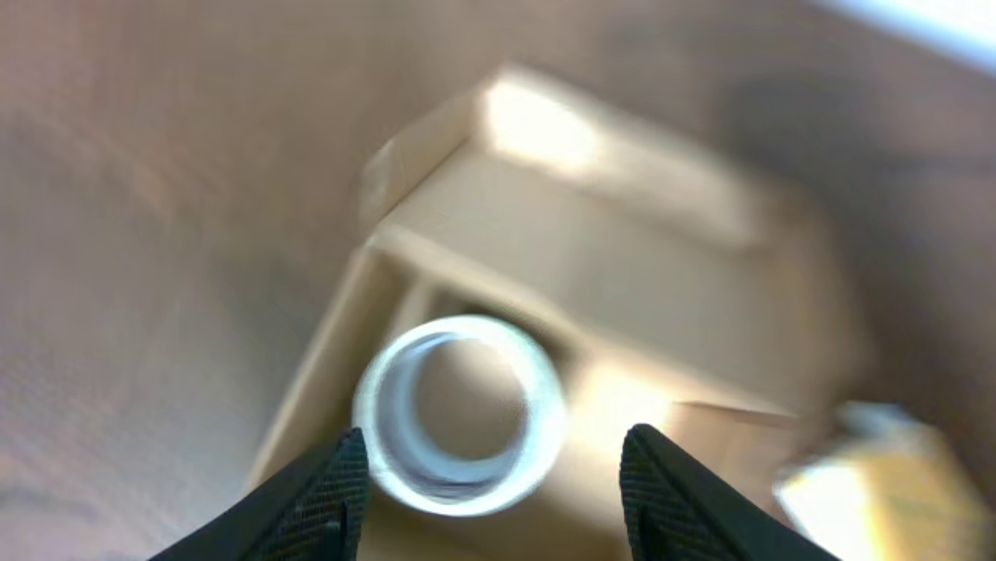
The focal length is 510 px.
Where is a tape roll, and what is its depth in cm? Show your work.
Pixel: (452, 485)
Edges: (428, 322), (495, 512)
Size in pixels = sqrt((495 - 428)**2 + (512 - 322)**2) = 201 px
True size ~ 9.3 cm
Depth = focal length * true size / size in pixels = 510 * 9.3 / 201 = 23.6 cm
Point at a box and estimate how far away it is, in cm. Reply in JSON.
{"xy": [557, 220], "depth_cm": 28.4}
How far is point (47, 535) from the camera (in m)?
0.307
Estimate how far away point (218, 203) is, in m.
0.339
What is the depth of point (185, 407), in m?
0.318
